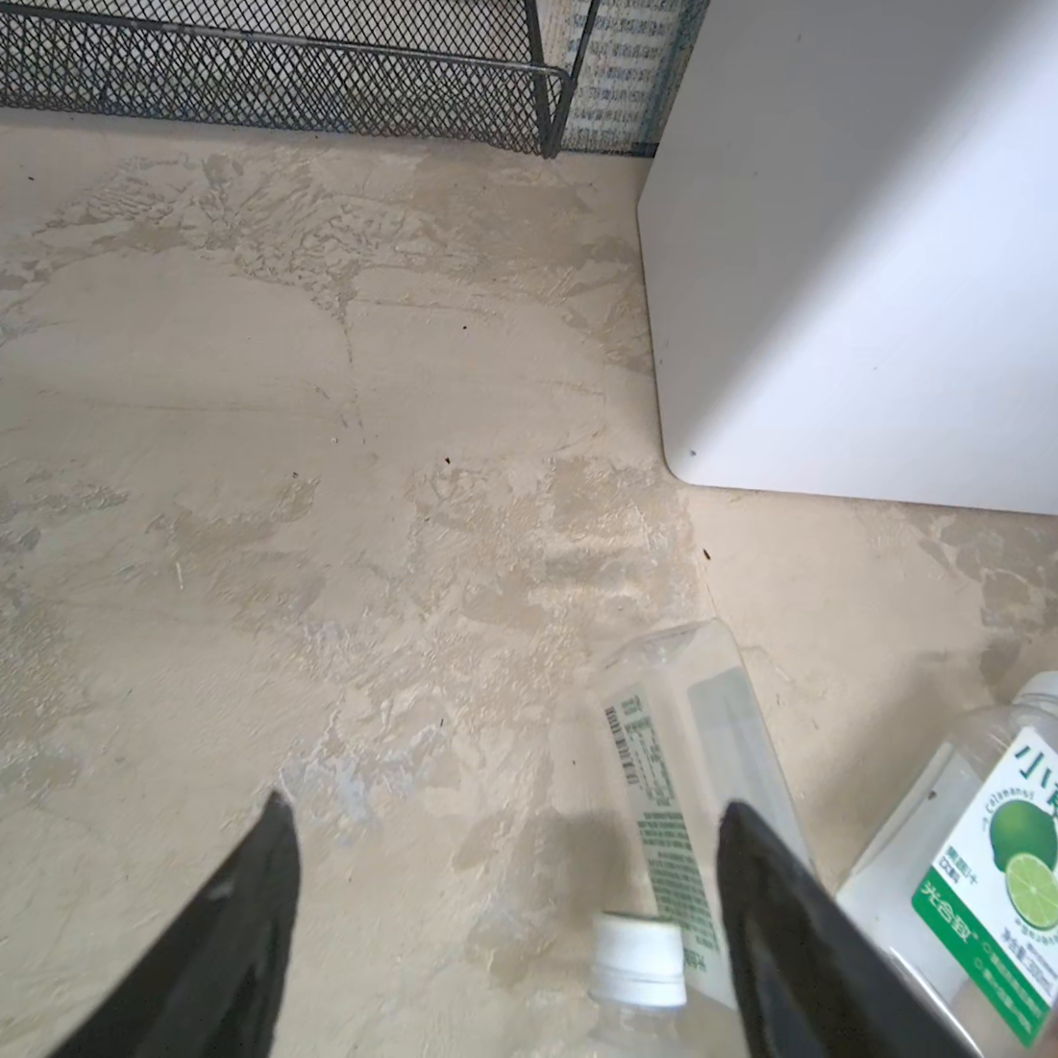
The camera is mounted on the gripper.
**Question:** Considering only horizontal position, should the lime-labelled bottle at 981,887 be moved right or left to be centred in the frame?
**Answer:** left

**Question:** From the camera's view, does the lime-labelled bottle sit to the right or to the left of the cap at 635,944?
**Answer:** right

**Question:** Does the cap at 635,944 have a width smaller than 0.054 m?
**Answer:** yes

